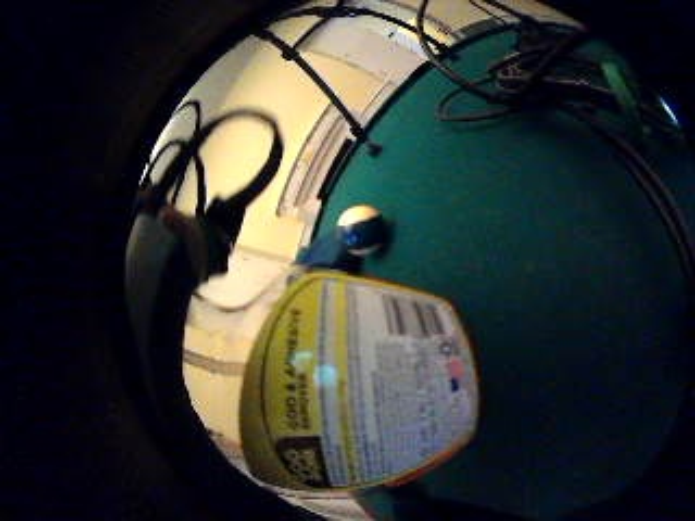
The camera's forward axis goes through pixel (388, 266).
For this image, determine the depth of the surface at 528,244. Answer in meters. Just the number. 0.070
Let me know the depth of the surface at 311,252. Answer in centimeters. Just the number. 25.5
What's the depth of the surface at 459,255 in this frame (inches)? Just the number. 4.3
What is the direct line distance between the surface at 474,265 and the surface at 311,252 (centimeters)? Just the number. 24.2
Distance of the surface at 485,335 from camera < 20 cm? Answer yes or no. yes
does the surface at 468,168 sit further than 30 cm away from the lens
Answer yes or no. no
